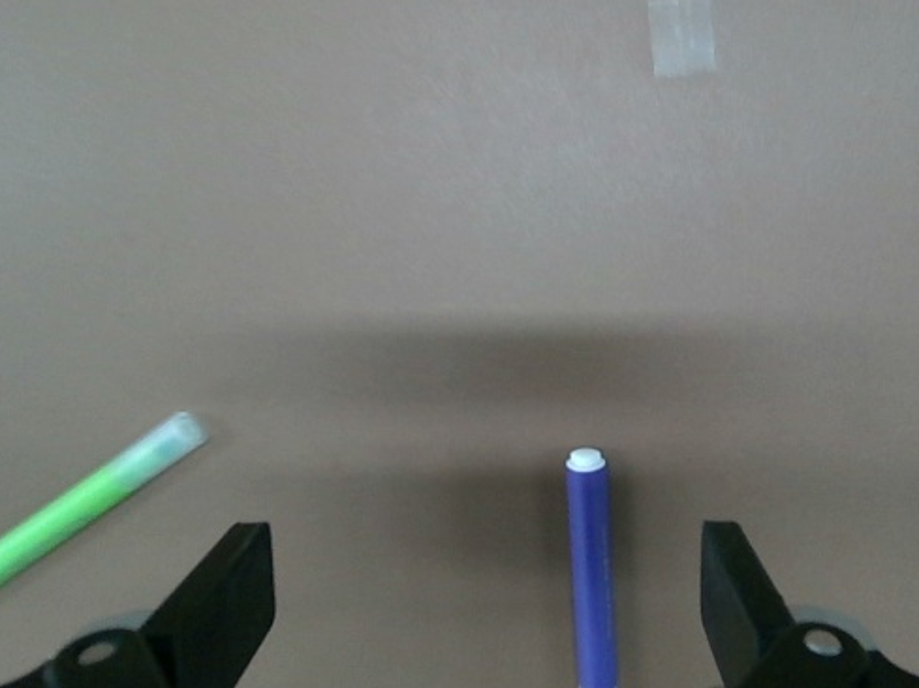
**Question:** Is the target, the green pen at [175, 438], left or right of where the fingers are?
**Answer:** Left.

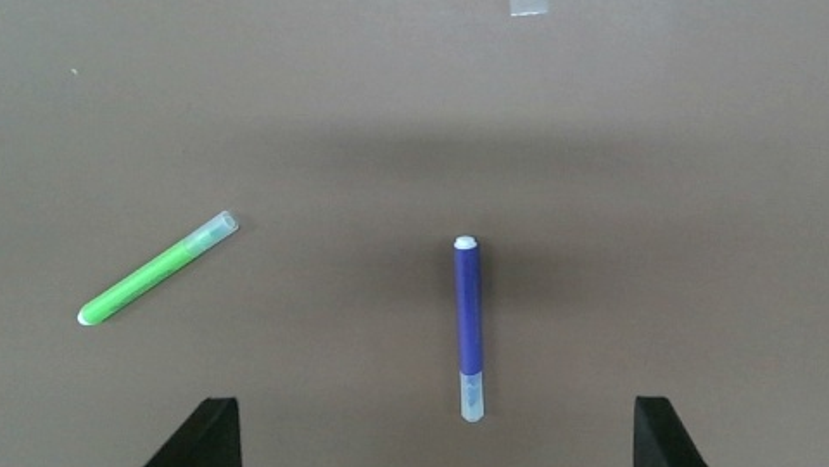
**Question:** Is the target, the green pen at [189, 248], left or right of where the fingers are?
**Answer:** Left.

